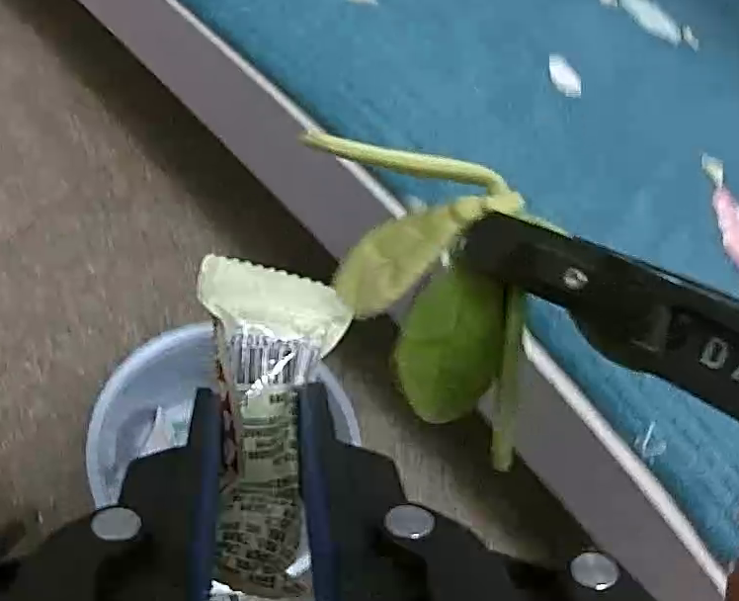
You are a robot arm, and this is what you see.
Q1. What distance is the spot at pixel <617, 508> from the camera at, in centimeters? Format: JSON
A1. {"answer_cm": 51.1}

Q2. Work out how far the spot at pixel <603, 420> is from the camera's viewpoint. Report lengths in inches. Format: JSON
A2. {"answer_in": 18.9}

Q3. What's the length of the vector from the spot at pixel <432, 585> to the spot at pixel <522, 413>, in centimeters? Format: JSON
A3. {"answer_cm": 48.2}

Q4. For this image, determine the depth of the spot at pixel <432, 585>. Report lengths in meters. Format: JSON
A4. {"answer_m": 0.071}

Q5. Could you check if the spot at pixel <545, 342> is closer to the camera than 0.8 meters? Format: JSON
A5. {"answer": true}

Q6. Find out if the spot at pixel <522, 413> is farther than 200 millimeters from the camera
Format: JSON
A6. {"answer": true}

